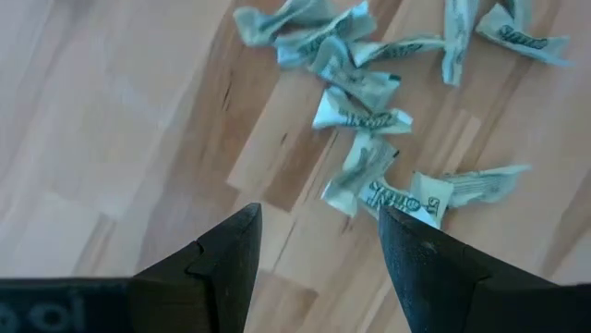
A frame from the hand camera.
Operator: Give the straight-line distance between the pale green packet @ (497, 28) and the tool tip.
A: 180mm B: 404mm C: 269mm D: 120mm
Robot: A: 180mm
